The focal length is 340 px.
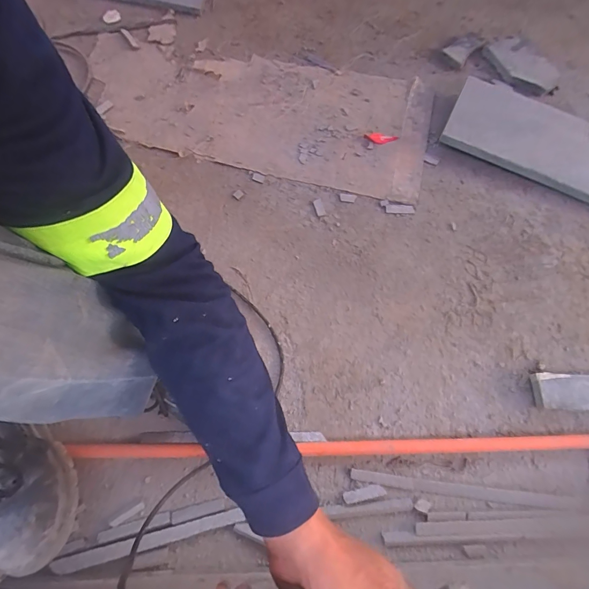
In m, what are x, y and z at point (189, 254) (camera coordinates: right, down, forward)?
(-0.087, -0.033, 0.279)

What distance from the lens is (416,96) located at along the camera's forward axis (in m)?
0.813

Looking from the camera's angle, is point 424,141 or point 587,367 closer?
point 587,367

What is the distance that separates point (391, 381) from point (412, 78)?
2.386 feet

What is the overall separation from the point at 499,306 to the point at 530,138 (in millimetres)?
375

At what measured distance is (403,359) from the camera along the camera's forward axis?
585 mm

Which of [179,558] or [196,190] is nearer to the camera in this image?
[179,558]

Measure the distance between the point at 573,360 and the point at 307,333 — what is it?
0.466 m

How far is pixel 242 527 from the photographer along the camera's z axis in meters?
0.493

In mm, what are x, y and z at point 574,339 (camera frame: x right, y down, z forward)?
(501, 81, 606)

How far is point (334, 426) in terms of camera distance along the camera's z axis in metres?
0.556

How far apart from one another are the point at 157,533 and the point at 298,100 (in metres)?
0.885

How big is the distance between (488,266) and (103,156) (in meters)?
0.663

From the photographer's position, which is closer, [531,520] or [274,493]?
[274,493]

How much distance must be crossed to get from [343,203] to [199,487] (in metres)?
0.573

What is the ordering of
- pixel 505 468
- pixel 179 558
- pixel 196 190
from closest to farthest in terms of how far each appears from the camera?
pixel 179 558
pixel 505 468
pixel 196 190

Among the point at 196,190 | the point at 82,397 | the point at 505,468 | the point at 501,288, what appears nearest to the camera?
the point at 82,397

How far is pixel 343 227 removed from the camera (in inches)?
26.66

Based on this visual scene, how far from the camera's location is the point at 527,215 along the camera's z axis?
2.274 feet

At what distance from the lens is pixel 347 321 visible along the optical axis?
611 millimetres

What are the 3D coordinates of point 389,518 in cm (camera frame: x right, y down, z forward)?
(14.1, 33.3, 50.3)

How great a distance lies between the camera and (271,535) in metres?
0.278

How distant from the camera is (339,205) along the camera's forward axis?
2.281 feet
